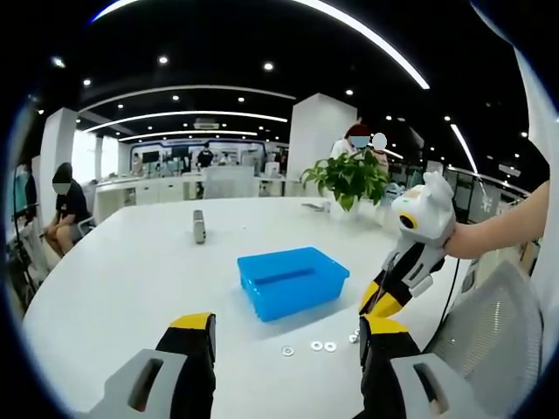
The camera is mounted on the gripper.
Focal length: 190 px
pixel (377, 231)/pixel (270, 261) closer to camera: pixel (270, 261)
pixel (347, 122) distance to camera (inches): 117.1
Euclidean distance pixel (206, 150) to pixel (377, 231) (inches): 198.0
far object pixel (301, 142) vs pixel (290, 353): pixel (301, 142)
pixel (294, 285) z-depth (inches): 13.3
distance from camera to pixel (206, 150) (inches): 174.4
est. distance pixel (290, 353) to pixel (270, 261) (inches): 7.3
